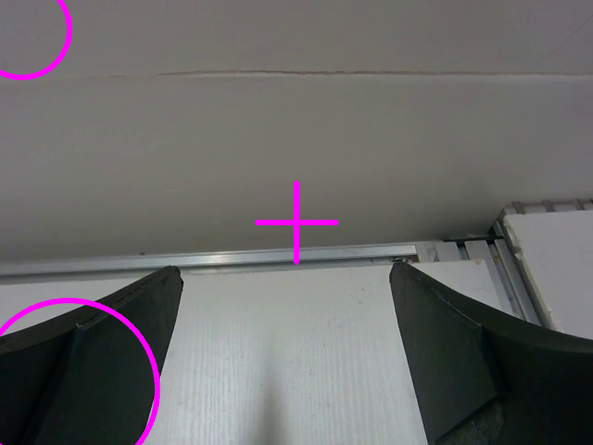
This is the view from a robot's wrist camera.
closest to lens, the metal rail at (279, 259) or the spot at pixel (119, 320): The spot at pixel (119, 320)
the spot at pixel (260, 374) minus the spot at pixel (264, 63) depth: 41 millimetres
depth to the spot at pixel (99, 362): 89 millimetres
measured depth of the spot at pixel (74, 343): 80 millimetres
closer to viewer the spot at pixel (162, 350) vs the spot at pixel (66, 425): The spot at pixel (66, 425)
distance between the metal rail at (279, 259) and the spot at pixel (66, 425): 255 millimetres
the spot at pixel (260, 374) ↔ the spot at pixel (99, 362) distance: 191 millimetres
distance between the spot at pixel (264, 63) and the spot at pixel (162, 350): 174 millimetres
